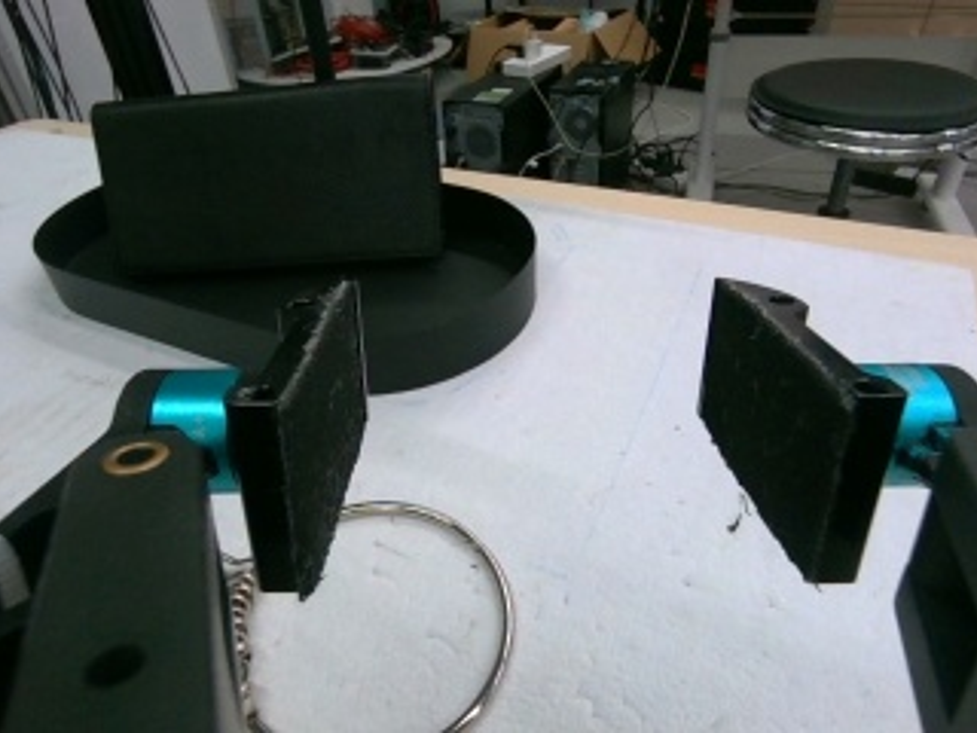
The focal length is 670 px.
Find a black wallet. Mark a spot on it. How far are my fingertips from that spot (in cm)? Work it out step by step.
Where the fingertips would meet: pixel (534, 404), depth ≈ 11.2 cm
Black wallet: pixel (282, 175), depth ≈ 35.5 cm
Forward = object depth − fingertip depth = 35.5 − 11.2 = 24.3 cm
Right of the fingertips ≈ -11.6 cm
Down from the fingertips ≈ -10.8 cm
Straight-line distance = √(forward² + right² + down²) = √(24.3² + (-11.6)² + (-10.8)²) = 29.0 cm
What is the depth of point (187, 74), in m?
2.254
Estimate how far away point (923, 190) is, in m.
1.730
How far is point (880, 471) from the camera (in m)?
0.076
